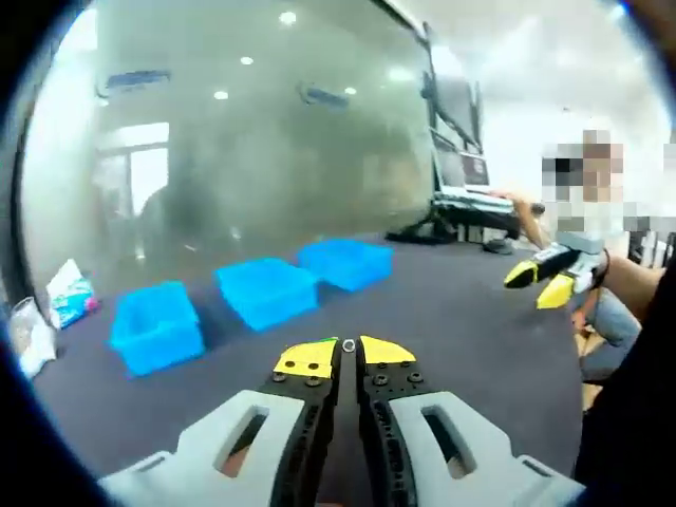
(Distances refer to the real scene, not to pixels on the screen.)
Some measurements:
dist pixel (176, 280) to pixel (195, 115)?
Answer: 41.2 cm
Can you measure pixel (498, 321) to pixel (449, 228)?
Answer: 52.3 cm
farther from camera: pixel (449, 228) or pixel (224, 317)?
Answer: Pixel (449, 228)
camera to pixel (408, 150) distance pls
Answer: 109.2 cm
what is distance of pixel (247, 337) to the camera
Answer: 25.2 cm
